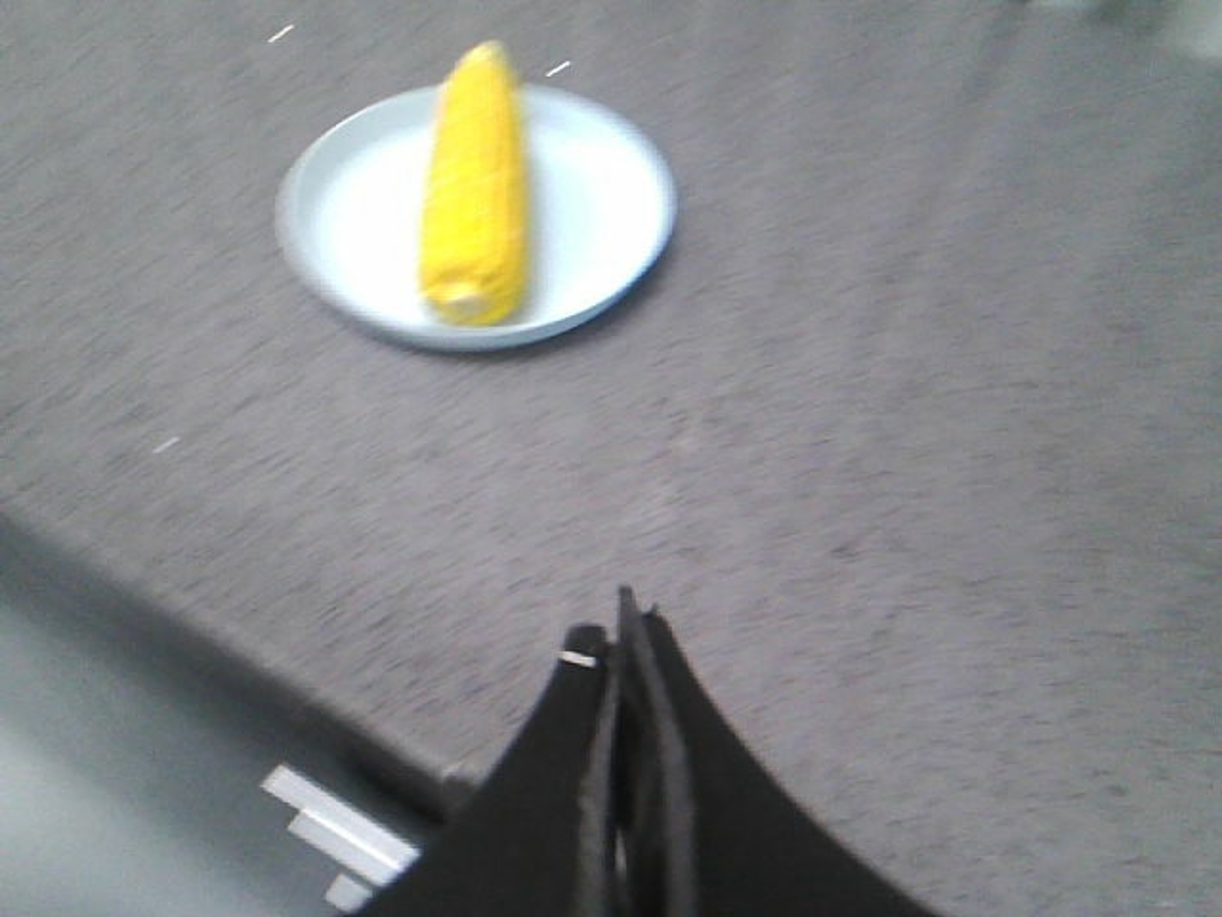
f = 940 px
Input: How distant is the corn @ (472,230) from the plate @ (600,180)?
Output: 11.9 cm
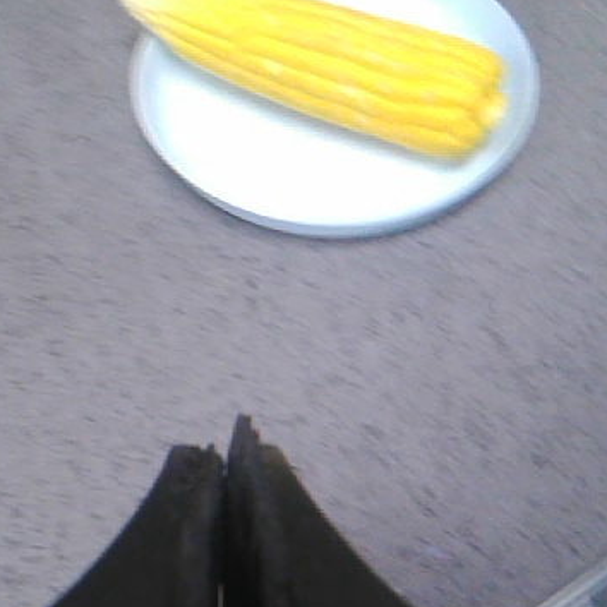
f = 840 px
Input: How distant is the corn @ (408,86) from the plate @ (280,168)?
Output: 6.6 cm
